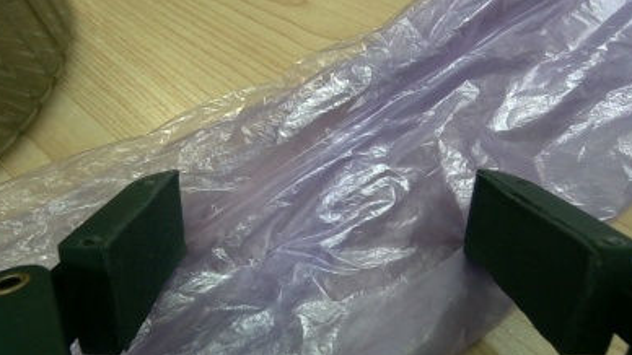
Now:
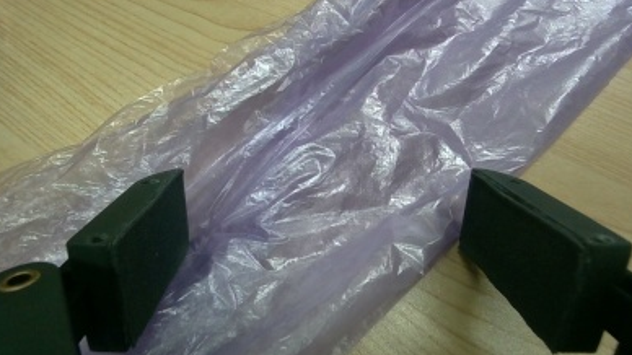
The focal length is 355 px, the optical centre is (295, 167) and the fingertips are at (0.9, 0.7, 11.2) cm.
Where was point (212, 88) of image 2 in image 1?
[284, 100]
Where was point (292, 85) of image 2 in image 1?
[365, 104]
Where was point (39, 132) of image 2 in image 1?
[134, 133]
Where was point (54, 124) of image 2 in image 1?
[148, 126]
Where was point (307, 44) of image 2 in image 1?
[384, 63]
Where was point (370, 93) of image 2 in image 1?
[447, 119]
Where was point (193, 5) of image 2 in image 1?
[282, 10]
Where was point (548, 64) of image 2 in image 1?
out of view
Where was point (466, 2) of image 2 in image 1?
[551, 28]
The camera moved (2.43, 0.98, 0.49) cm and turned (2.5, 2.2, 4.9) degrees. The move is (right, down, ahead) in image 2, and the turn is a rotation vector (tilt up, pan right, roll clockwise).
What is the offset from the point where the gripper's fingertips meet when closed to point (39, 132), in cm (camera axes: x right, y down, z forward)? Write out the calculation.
Same point in image 1: (134, 133)
Lens distortion: small
With the camera's turn undone = (134, 133) rotated by (-2.5, -2.2, -4.9) degrees = (116, 163)
Shift in x = 116 − 39 = 77 px
Pixels from centre = 116 − 295 = -179 px
Depth = (focal length × move right − pixels from centre × move ahead) / shift = (355 × 2.43 − (-179) × 0.49) / 77 = (862.65 − (-87.71)) / 77 = 950.36 / 77 = 12.3 cm
Right of the camera = (x − centre x) × depth / focal length = (39 − 295) × 12.3 / 355 = -8.9 cm
Down from the camera = (y − centre y) × depth / focal length = (132 − 167) × 12.3 / 355 = -1.2 cm
Offset = (right, down, depth) − fingertips = (-8.9, -1.2, 12.3) − (0.9, 0.7, 11.2) = (-9.8, -1.9, 1.1) cm
Is that point where the fingertips would close? no
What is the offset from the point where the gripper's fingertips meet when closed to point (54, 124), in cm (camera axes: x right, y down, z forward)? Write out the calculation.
Same point in image 1: (148, 126)
Lens distortion: small
With the camera's turn undone = (148, 126) rotated by (-2.5, -2.2, -4.9) degrees = (130, 154)
Shift in x = 130 − 54 = 76 px
Pixels from centre = 130 − 295 = -165 px
Depth = (focal length × move right − pixels from centre × move ahead) / shift = (355 × 2.43 − (-165) × 0.49) / 76 = (862.65 − (-80.85)) / 76 = 943.5 / 76 = 12.4 cm
Right of the camera = (x − centre x) × depth / focal length = (54 − 295) × 12.4 / 355 = -8.4 cm
Down from the camera = (y − centre y) × depth / focal length = (124 − 167) × 12.4 / 355 = -1.5 cm
Offset = (right, down, depth) − fingertips = (-8.4, -1.5, 12.4) − (0.9, 0.7, 11.2) = (-9.3, -2.2, 1.2) cm
Is that point where the fingertips would close? no
